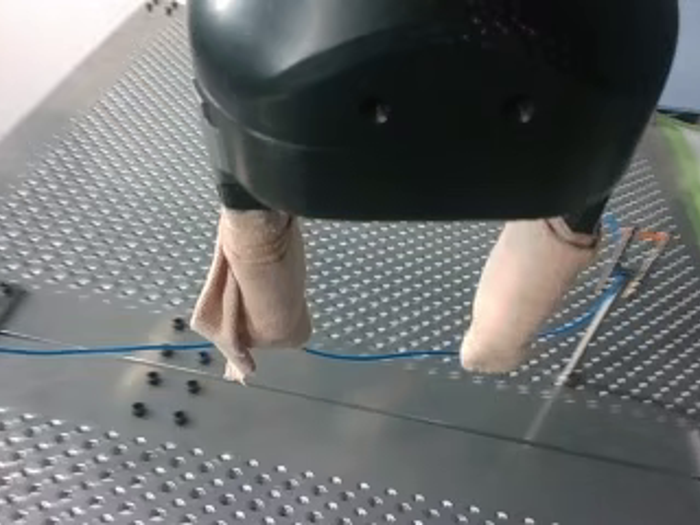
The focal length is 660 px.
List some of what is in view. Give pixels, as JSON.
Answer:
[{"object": "blue cable", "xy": [51, 353]}]

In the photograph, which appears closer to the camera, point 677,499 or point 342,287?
point 677,499

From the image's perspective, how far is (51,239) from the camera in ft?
1.997

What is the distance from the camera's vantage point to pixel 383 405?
52.6 cm

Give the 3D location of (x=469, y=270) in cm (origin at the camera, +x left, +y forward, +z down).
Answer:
(-12.2, 67.9, 0.8)

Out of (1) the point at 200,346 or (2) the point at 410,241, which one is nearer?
(1) the point at 200,346

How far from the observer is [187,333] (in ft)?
1.802

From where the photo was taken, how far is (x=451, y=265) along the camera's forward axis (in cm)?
68.1

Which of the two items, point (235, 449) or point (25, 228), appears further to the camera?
point (25, 228)

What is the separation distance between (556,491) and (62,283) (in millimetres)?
434

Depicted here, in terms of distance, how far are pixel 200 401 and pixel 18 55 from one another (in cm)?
145.8

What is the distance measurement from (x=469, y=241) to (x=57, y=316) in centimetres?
41.0

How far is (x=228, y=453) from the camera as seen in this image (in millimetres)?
470

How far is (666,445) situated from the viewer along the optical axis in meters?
0.543

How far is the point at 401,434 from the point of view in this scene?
1.664 ft

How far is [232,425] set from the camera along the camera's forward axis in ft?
1.604

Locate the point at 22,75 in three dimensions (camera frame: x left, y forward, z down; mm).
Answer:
(806, 1670, -461)

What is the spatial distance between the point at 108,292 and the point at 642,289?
20.98 inches
